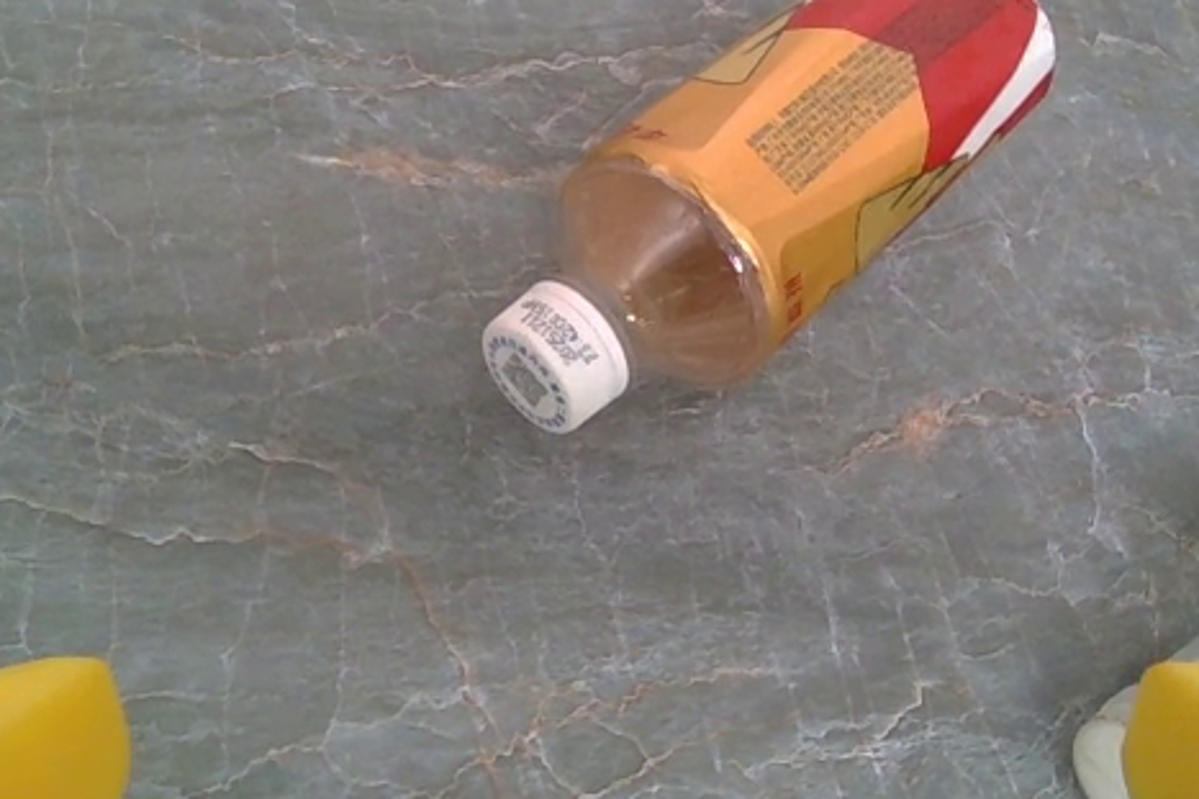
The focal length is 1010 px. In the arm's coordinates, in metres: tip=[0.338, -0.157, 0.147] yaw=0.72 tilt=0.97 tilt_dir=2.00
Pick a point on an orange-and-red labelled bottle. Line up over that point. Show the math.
Orange-and-red labelled bottle: pixel (792, 152)
Where the gripper would land: (384, 777)
Gap right in the image ≈ 0.068 m
Gap up in the image ≈ 0.127 m
Image right, in the arm's axes = (cos(yaw), sin(yaw)) = (cos(0.72), sin(0.72)) = (0.752, 0.659)
Image up, in the arm's axes = (-sin(yaw), cos(yaw)) = (-0.659, 0.752)
Move = gap right × image right + gap up × image up = 0.068 × (0.752, 0.659) + 0.127 × (-0.659, 0.752) = (-0.033, 0.140) m
Goal = tip + move = (0.338, -0.157) + (-0.033, 0.140) = (0.305, -0.017) m
Distance to move = √((-0.033)² + 0.140²) = 0.144 m
Lined up already (within 0.02 m)? 0.144 ≥ 0.02, so no
